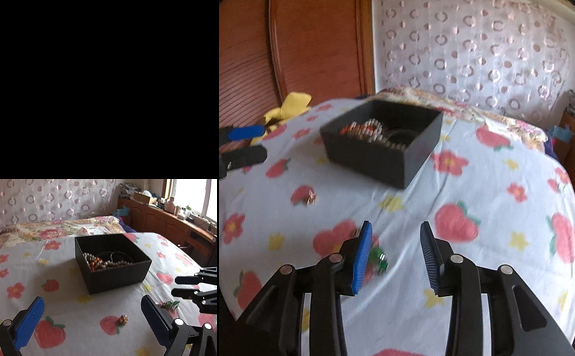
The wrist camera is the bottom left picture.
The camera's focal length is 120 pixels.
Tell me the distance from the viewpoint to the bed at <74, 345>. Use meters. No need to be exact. around 0.14 meters
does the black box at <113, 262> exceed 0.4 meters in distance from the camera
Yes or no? no
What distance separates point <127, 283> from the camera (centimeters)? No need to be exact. around 24 centimeters
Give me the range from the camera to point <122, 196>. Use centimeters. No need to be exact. around 201 centimeters
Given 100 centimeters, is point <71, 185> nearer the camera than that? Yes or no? no
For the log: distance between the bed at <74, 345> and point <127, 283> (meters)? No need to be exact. around 0.15 meters
